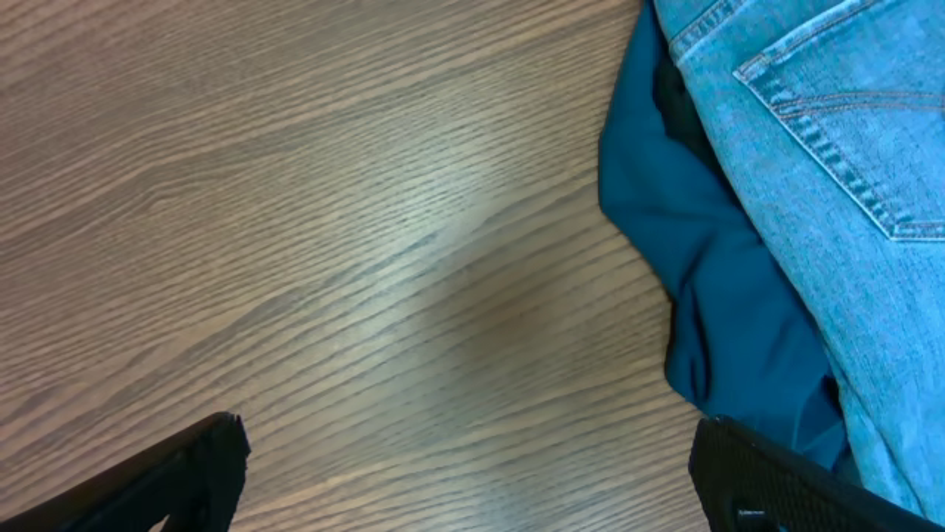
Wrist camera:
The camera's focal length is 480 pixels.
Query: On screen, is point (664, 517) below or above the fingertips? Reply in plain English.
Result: In the picture, point (664, 517) is below the fingertips.
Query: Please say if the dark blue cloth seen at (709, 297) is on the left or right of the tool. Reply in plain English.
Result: My answer: right.
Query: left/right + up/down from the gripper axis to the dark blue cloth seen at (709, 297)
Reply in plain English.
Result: Shift 5.3 inches to the right and 2.3 inches down.
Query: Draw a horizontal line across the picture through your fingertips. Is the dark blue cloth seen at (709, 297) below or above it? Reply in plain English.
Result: The dark blue cloth seen at (709, 297) appears above the fingertips in the picture.
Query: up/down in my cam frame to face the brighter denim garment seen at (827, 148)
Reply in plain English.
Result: Direction: up.
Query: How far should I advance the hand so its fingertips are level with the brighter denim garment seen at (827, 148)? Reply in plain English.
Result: 7.1 inches in the pointing direction.
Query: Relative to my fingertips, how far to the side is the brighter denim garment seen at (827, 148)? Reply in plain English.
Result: Just about 7.3 inches to the right.
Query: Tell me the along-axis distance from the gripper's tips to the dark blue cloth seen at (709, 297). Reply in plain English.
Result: About 6.6 inches along the axis.
